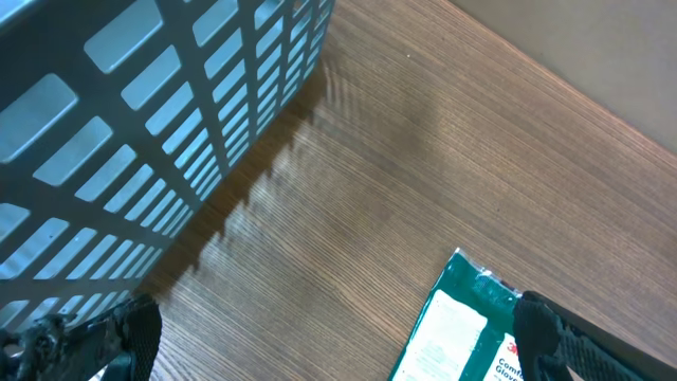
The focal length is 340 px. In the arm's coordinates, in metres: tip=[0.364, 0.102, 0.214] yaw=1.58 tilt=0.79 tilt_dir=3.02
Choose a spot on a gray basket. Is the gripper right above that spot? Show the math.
Gray basket: pixel (126, 126)
Where the gripper would land: (305, 310)
Offset right in the picture ≈ -0.078 m
Offset up in the picture ≈ 0.065 m
Picture right, in the arm's axes = (cos(yaw), sin(yaw)) = (cos(1.58), sin(1.58)) = (-0.009, 1.000)
Picture up, in the arm's axes = (-sin(yaw), cos(yaw)) = (-1.000, -0.009)
Move = offset right × picture right + offset up × picture up = -0.078 × (-0.009, 1.000) + 0.065 × (-1.000, -0.009) = (-0.064, -0.079) m
Goal = tip + move = (0.364, 0.102) + (-0.064, -0.079) = (0.300, 0.023) m
Length of the move = √((-0.064)² + (-0.079)²) = 0.102 m
Lined up (within 0.02 m)? 0.102 ≥ 0.02, so no
